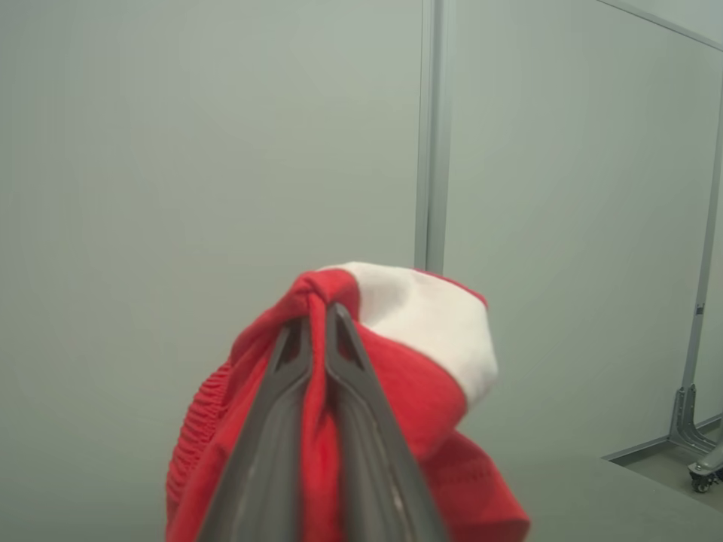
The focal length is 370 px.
Prompt: Does the spot at pixel <438, 166> fall at a range of less than 30 centimetres from the camera? Yes or no?
Response: No.

Prompt: What's the depth of the spot at pixel <198, 35> in this frame? Reply in plain English.
Response: It's 51.6 centimetres away.

Prompt: How far is the spot at pixel <140, 142> from me, looking through this camera? Reply in plain English.
Response: Its depth is about 50.3 centimetres.

Prompt: Distance of the spot at pixel <483, 29> from camera < 40 centimetres? Yes or no?
Response: No.

Prompt: How far is the spot at pixel <161, 188> from where the picture was taken? Reply in plain English.
Response: About 52.3 centimetres from the camera.

Prompt: depth check: the spot at pixel <667, 339> vs the spot at pixel <106, 477>, which is farther
Reply in plain English.
Response: The spot at pixel <667, 339>.

